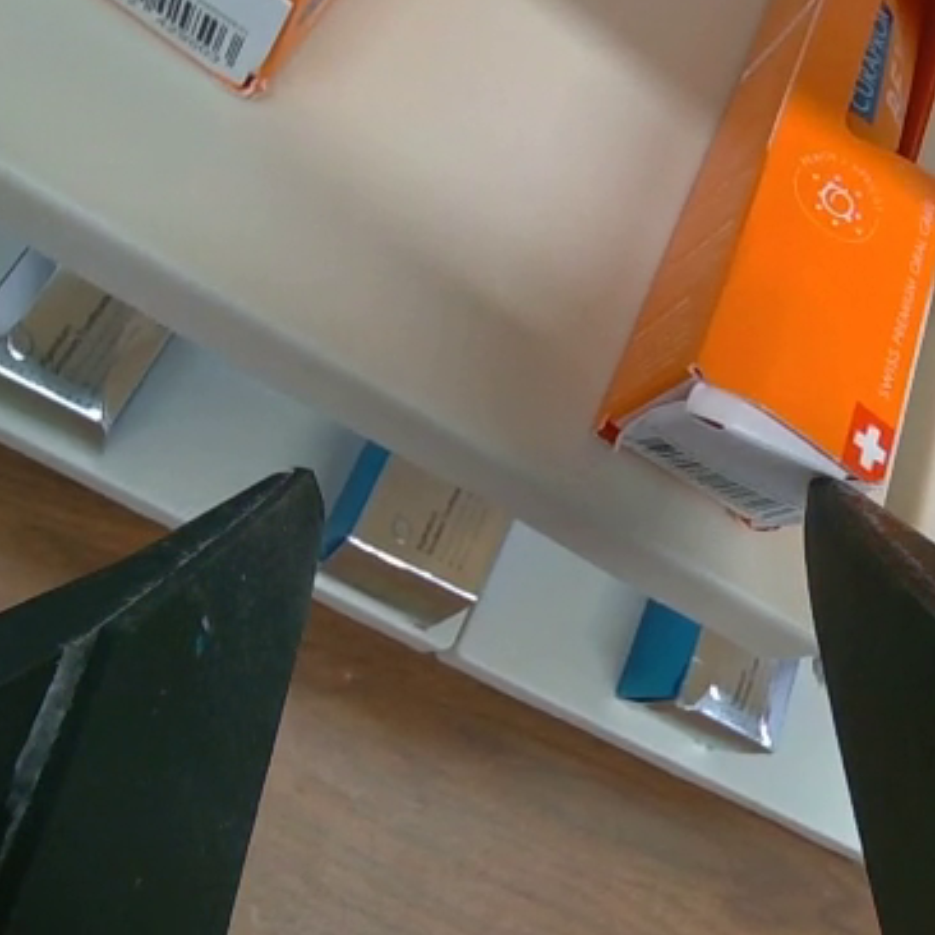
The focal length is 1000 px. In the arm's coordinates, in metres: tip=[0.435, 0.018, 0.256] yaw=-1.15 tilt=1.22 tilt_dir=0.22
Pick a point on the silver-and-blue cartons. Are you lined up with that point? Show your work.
Silver-and-blue cartons: at (422, 532)
Spot straight below the gripper: (518, 513)
Error right in the picture ≈ 0.038 m, ignoring height (the point only appears left of the landing spot because of the viewpoint)
Error up in the picture ≈ 0.018 m
Picture right, in the arm's axes = (cos(yaw), sin(yaw)) = (cos(-1.15), sin(-1.15)) = (0.408, -0.913)
Picture up, in the arm's axes = (-sin(yaw), cos(yaw)) = (0.913, 0.408)
Move = error right × picture right + error up × picture up = 0.038 × (0.408, -0.913) + 0.018 × (0.913, 0.408) = (0.032, -0.027) m
Target = tip + move = (0.435, 0.018) + (0.032, -0.027) = (0.467, -0.009) m
Distance to move = √(0.032² + (-0.027)²) = 0.042 m
Lined up (within 0.02 m)? 0.042 ≥ 0.02, so no
